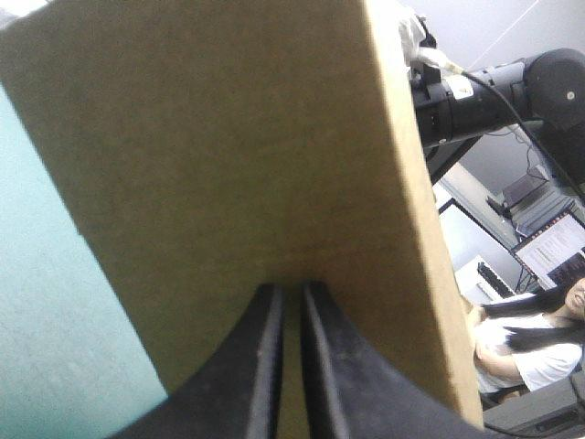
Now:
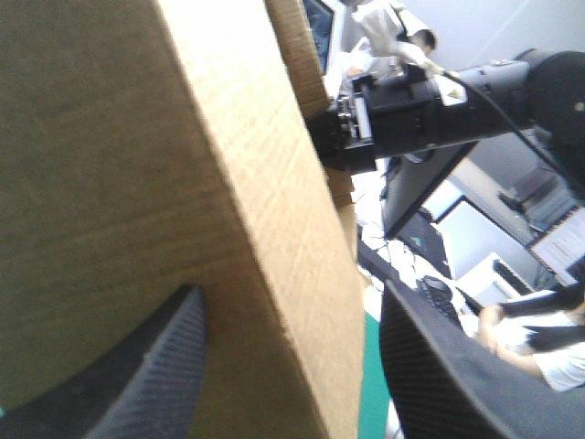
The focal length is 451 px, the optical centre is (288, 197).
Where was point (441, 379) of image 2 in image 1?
on the gripper
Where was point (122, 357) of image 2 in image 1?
on the gripper
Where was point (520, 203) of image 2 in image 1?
[508, 209]
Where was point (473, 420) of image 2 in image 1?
on the gripper
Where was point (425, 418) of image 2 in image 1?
on the gripper
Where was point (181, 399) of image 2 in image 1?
on the gripper
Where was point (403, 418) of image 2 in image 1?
on the gripper
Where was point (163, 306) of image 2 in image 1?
on the gripper
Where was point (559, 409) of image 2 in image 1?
on the gripper
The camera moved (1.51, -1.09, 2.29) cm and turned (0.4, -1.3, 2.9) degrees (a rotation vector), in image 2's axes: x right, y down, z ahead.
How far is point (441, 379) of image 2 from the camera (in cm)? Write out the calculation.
In image 1: it moves with the camera, so can't triangulate
Estimated depth ≈ 7.8 cm
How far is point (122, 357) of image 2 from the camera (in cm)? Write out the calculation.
In image 1: it moves with the camera, so can't triangulate
Estimated depth ≈ 8.1 cm
